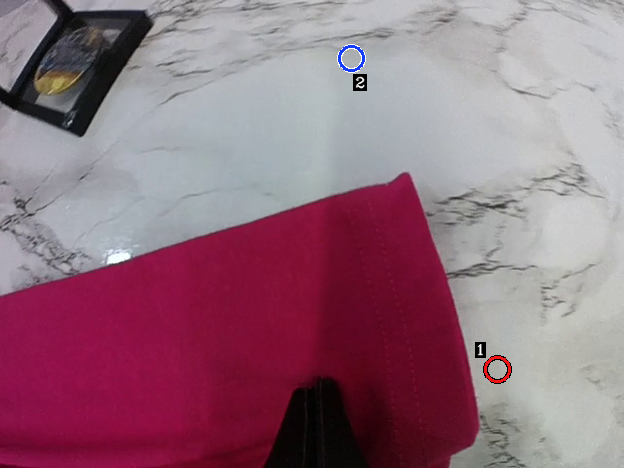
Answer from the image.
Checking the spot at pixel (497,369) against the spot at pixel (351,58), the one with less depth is the spot at pixel (497,369).
